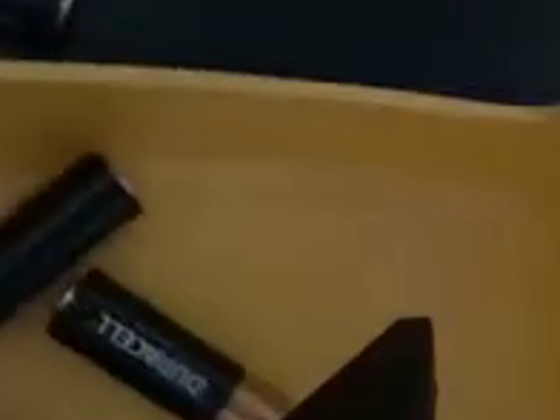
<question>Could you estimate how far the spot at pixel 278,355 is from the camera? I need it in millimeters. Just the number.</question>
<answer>179</answer>
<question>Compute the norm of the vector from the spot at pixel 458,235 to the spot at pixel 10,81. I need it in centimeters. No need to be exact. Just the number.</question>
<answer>8</answer>
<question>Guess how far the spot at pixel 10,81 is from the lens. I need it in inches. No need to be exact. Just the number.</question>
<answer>6</answer>
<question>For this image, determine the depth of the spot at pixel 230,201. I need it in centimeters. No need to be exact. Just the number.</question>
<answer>18</answer>
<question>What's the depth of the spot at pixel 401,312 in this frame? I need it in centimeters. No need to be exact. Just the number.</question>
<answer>18</answer>
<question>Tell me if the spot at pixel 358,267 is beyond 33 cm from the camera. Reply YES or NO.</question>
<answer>NO.</answer>
